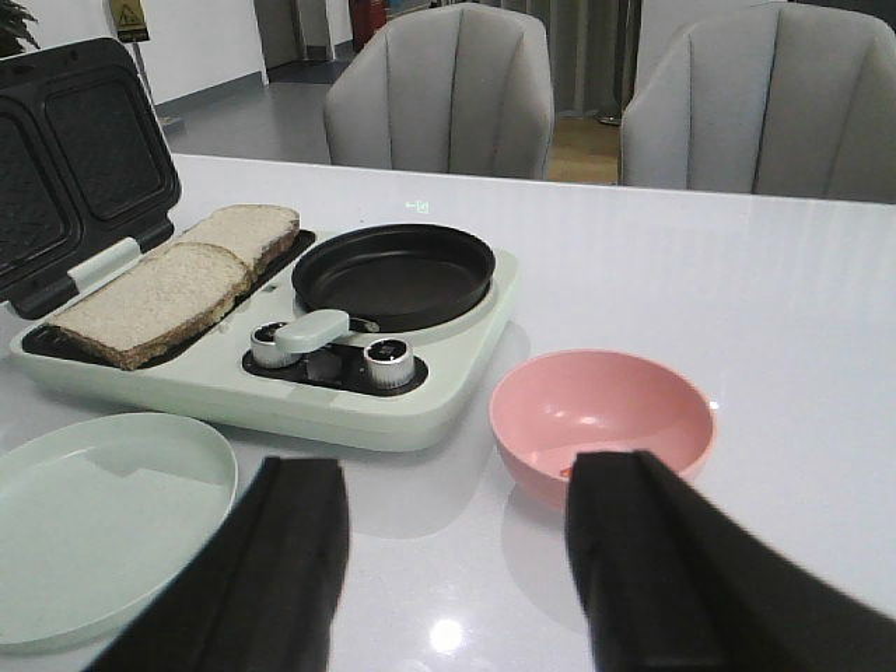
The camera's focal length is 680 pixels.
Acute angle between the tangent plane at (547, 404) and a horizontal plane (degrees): 58°
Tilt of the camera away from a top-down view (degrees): 58°
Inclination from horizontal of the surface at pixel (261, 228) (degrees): 1°
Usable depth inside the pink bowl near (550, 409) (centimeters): 4.8 cm
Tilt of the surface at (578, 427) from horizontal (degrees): 40°
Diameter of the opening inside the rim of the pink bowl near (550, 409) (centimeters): 12.1 cm
